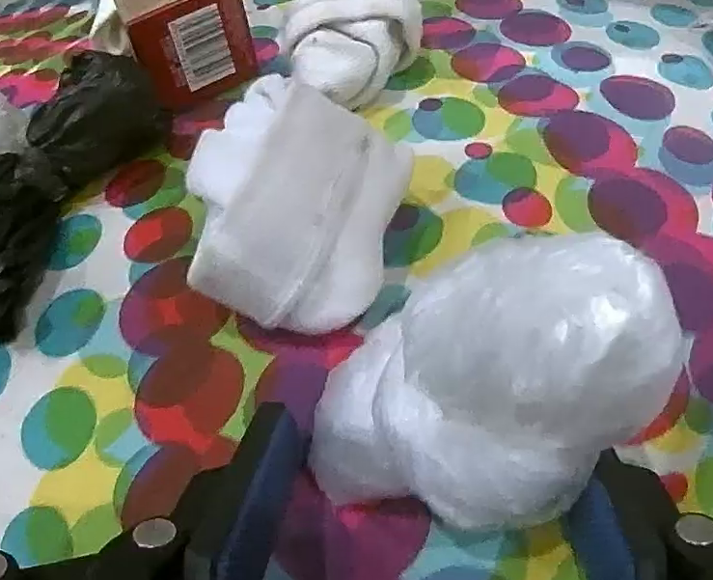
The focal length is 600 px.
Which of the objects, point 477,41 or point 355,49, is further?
point 477,41

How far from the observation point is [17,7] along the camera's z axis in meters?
0.330

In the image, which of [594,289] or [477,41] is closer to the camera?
[594,289]

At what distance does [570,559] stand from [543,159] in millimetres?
117

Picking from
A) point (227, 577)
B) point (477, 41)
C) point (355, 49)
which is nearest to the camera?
point (227, 577)

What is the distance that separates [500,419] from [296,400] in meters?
0.058

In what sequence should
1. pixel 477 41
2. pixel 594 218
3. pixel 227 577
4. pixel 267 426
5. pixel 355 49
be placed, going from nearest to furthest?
pixel 227 577
pixel 267 426
pixel 594 218
pixel 355 49
pixel 477 41

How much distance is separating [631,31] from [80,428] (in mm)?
248

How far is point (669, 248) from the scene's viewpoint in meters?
0.146

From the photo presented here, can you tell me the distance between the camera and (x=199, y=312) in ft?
0.511

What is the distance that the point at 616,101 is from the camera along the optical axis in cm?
18.5

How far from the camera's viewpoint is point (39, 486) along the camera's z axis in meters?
0.130

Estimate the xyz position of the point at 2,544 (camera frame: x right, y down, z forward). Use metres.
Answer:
(-0.091, 0.064, 0.121)

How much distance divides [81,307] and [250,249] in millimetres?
71

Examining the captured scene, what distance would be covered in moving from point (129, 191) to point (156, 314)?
0.056m

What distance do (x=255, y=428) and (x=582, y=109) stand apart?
5.92 inches

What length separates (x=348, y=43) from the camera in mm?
186

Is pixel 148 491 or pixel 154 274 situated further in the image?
pixel 154 274

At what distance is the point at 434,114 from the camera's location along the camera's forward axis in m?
0.192

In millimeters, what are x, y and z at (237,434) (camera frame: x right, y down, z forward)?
(-28, 33, 133)

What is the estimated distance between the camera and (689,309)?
0.439 ft

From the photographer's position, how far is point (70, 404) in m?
0.143

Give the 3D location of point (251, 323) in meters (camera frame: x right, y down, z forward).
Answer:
(-0.027, 0.009, 0.151)
